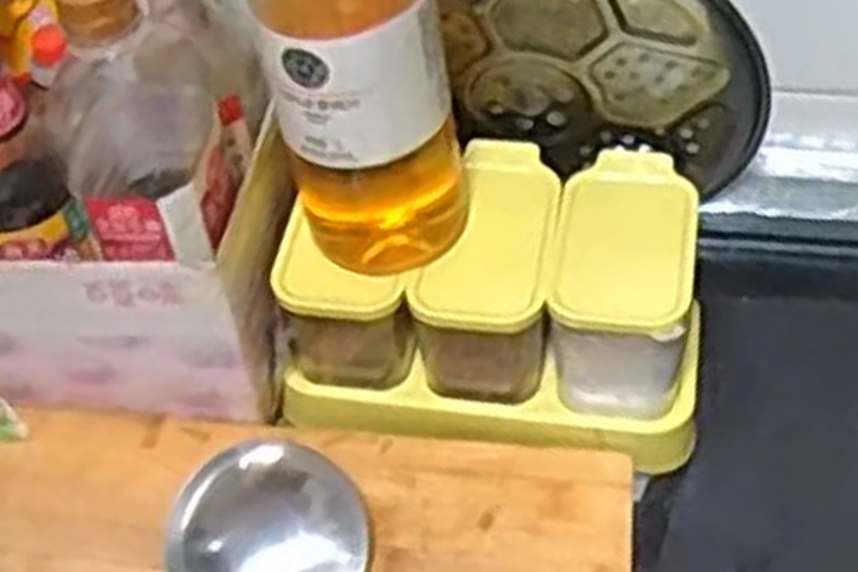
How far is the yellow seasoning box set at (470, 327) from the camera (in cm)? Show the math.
Opposite edges: (278, 308), (699, 308)
Real span ≈ 21.9 cm
Apparent span = 699 - 278 = 421 px
Focal length ≈ 1320 px
Distance from the camera = focal length × real span / apparent span = 1320 × 21.9 / 421 = 68.7 cm
